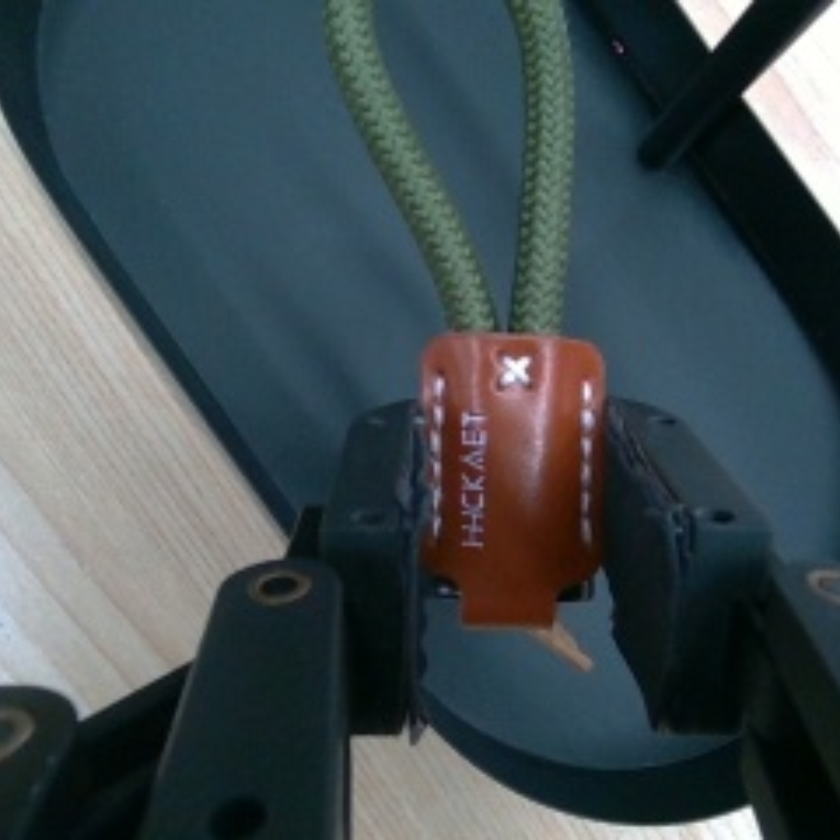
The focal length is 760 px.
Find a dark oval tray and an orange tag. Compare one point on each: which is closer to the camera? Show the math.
Dark oval tray: pixel (176, 117), depth ≈ 20.5 cm
Orange tag: pixel (512, 386), depth ≈ 9.4 cm
Comparison: 9.4 < 20.5
Closer to the camera: orange tag
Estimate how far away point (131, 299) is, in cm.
20.1
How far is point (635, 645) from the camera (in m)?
0.087
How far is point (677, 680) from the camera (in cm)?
7.8
